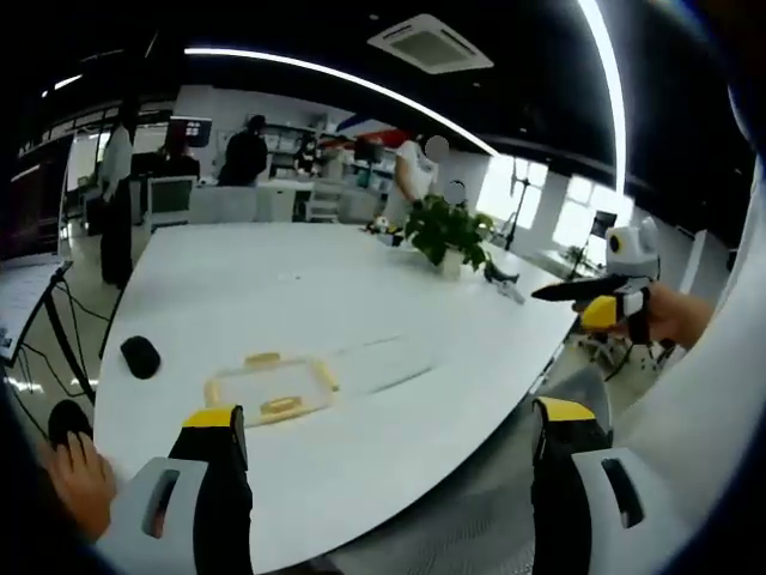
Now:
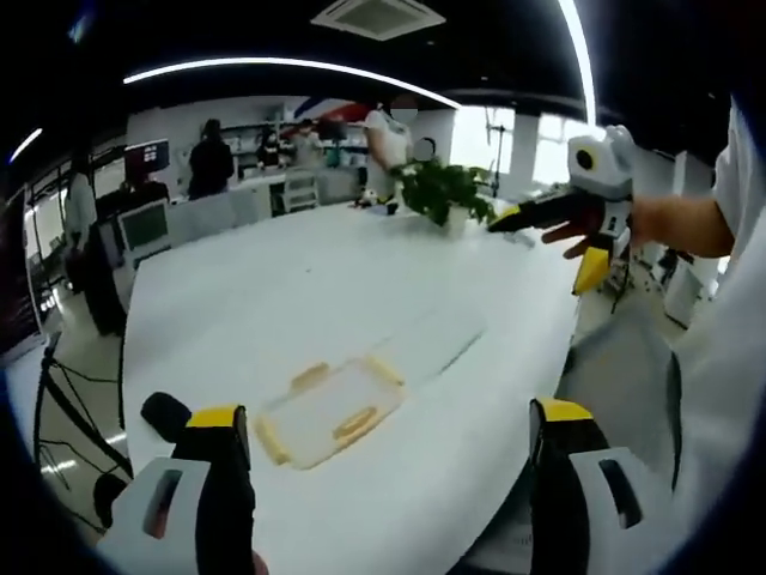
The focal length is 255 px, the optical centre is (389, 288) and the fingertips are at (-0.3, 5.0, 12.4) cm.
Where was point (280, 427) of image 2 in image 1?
[224, 391]
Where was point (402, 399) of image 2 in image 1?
[333, 402]
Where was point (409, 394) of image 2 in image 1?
[341, 400]
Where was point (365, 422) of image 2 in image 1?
[290, 408]
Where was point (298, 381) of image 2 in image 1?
[251, 361]
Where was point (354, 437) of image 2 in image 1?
[280, 418]
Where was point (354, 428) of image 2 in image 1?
[280, 409]
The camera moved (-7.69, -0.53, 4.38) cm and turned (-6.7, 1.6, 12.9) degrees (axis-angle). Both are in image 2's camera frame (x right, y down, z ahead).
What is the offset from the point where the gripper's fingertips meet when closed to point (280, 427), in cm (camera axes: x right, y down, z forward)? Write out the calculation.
Same point in image 1: (224, 391)
Lens distortion: too large to triangulate
Estimated depth ≈ 26.6 cm
Right of the camera ≈ -13.7 cm
Down from the camera ≈ 17.6 cm
Offset = (right, down, depth) − fingertips = (-13.7, 17.6, 26.6) − (-0.3, 5.0, 12.4) = (-13.4, 12.6, 14.2) cm
Is that point where the fingertips would close? no
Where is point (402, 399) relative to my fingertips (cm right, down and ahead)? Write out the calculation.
Same point in image 1: (333, 402)
Lens distortion: too large to triangulate
Estimated depth ≈ 32.2 cm
Right of the camera ≈ 1.8 cm
Down from the camera ≈ 15.0 cm
Offset = (right, down, depth) − fingertips = (1.8, 15.0, 32.2) − (-0.3, 5.0, 12.4) = (2.1, 10.0, 19.8) cm
Is that point where the fingertips would close? no
